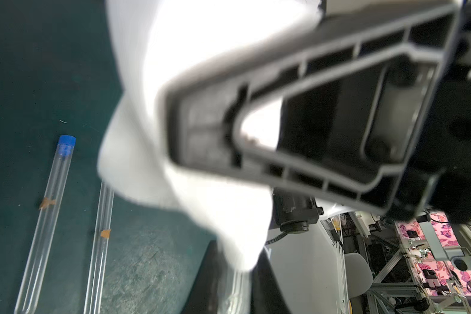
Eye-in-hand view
Would a 13in advance of the TCP along its approach vector fall short of the blue cap seen at (67, 141)?
No.
For the next grasp on the blue cap seen at (67, 141), shift left or shift right? Tell me briefly.
Compared with the jaws, the blue cap seen at (67, 141) is off to the left.
